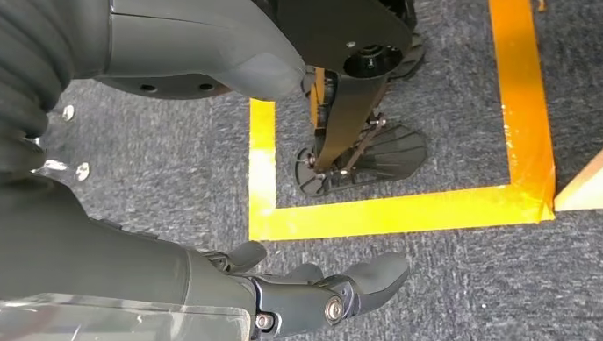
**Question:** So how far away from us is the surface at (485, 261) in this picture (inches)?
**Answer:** Approx. 22.1 inches

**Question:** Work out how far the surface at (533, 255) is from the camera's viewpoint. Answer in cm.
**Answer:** Approx. 53.9 centimeters

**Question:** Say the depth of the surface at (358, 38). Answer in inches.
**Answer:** Approx. 11.0 inches

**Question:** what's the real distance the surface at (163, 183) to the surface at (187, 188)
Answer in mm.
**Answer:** Approx. 72 millimeters

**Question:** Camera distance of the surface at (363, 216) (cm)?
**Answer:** Approx. 65.6 centimeters

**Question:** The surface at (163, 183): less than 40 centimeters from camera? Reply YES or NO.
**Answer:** NO

